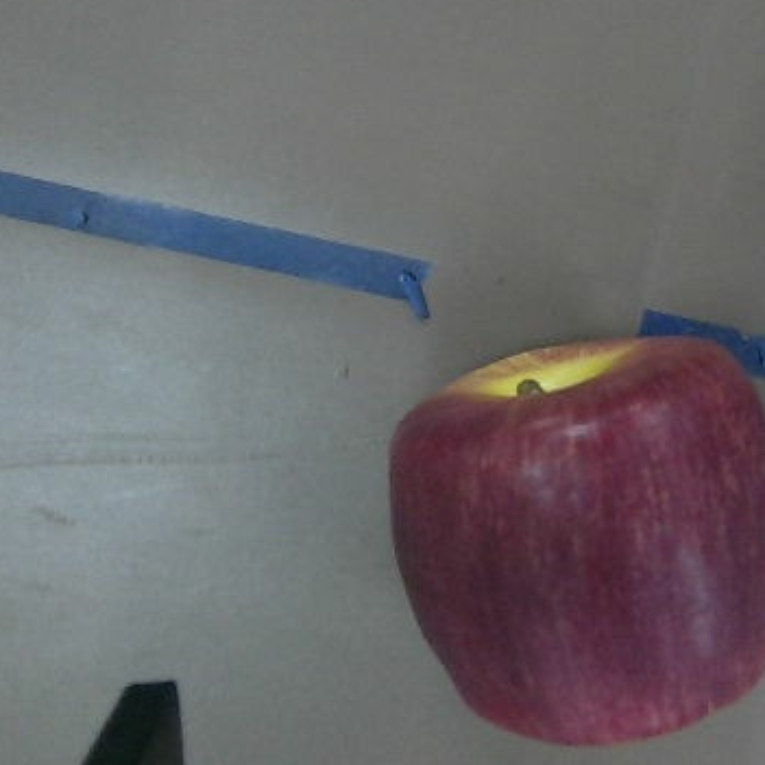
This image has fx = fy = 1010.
sideways and vertical correction to aim the gripper at the apple?
1.7 cm right and 3.1 cm up should do it.
Given the gripper's current pointing direction, how far ahead of the fingertips is the apple?
1.1 cm forward.
